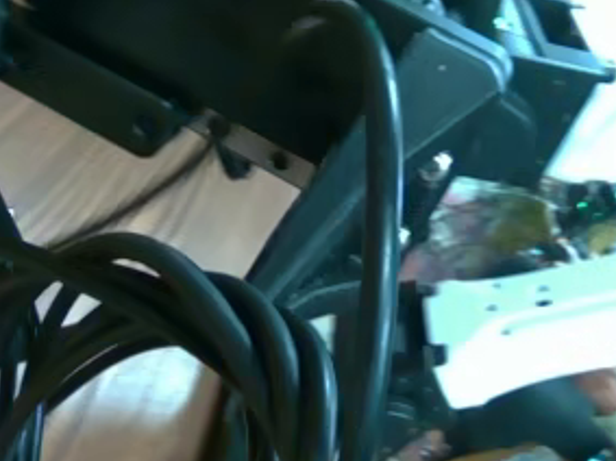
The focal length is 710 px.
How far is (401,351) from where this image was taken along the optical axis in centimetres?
39.7

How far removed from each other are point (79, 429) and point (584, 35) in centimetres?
31.8

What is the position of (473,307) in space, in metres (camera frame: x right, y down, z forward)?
(0.094, 0.044, 0.399)

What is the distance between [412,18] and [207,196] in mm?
460

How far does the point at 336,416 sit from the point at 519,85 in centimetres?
19.3

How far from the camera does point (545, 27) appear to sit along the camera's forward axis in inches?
10.54

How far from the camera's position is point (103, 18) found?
180 millimetres

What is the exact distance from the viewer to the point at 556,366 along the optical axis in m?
0.392

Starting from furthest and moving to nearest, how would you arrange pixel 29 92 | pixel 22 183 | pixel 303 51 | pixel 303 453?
pixel 22 183, pixel 29 92, pixel 303 51, pixel 303 453

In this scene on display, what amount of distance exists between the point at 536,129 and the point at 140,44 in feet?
0.495

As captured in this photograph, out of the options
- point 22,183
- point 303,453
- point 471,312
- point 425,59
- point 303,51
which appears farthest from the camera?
point 22,183

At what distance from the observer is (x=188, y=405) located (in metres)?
0.466

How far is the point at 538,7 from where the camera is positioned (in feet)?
0.897

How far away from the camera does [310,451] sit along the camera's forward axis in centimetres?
8.1

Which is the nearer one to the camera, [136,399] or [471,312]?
[471,312]

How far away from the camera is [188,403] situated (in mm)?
467

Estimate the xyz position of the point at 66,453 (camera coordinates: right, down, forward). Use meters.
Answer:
(-0.127, 0.118, 0.371)

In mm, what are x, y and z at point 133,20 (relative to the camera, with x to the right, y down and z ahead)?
(-43, -52, 179)

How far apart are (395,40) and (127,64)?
0.241ft

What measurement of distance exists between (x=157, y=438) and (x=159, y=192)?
19.1 centimetres

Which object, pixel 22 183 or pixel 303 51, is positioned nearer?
pixel 303 51

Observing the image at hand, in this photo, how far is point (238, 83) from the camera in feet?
0.589

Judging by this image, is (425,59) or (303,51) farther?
(303,51)
